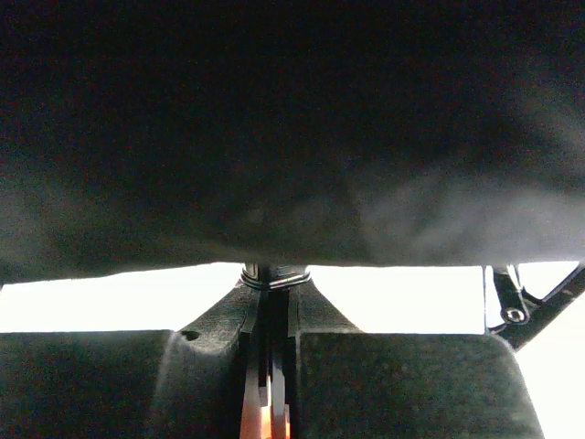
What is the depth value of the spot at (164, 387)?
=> About 1.3 in.
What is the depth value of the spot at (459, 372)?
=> About 1.2 in.
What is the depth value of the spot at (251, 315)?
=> About 3.4 in.
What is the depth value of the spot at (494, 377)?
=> About 1.2 in.
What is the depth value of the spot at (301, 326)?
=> About 3.1 in.
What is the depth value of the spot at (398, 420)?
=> About 1.1 in.
